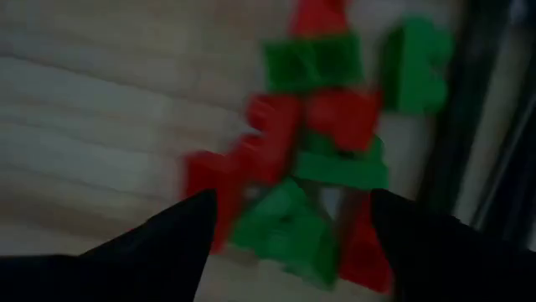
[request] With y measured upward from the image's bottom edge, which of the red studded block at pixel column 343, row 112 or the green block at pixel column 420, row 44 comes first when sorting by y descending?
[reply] the green block
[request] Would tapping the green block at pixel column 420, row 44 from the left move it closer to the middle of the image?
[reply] no
